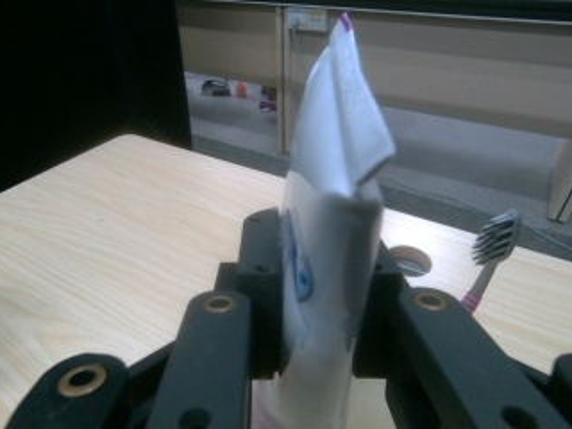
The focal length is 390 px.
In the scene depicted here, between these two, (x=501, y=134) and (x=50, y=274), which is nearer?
(x=50, y=274)

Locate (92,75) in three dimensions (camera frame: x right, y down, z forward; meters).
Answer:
(-0.727, -0.519, 1.415)

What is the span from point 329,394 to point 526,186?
6.474 feet

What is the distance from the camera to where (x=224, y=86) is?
2705 millimetres

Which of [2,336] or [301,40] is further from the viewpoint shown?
[301,40]

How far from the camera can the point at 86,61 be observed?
138.1 centimetres

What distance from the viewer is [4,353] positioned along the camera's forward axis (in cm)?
33.3

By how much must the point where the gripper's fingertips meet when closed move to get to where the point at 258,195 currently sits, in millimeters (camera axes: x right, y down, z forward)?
(-42, -32, 419)

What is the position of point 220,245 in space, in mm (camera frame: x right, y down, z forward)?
(-76, 36, 450)

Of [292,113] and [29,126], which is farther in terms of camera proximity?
[292,113]

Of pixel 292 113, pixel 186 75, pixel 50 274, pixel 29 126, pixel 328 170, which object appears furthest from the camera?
pixel 186 75

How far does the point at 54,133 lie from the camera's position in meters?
1.375

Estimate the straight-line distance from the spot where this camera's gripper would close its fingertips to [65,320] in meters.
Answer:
0.343

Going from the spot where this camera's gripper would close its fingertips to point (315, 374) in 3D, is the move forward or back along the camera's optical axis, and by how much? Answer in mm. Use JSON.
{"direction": "back", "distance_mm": 40}

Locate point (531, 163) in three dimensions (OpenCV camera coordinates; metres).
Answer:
(1.170, -0.243, 1.901)

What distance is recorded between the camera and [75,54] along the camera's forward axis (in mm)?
1345

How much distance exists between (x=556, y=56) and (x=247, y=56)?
1187mm

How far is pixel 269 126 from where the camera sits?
2250mm

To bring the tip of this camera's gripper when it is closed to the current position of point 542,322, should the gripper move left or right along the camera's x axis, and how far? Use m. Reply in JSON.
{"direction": "right", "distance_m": 0.229}

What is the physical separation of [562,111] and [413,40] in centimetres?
54.9

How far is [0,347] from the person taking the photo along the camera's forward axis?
0.338 meters

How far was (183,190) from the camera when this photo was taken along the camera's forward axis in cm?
54.3

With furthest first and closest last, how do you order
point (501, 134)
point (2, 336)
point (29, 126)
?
1. point (501, 134)
2. point (29, 126)
3. point (2, 336)

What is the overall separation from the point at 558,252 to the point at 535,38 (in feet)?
2.392

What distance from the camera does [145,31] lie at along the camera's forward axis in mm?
1349

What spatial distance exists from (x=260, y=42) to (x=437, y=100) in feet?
2.612

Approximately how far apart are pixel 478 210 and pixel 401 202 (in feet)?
0.996
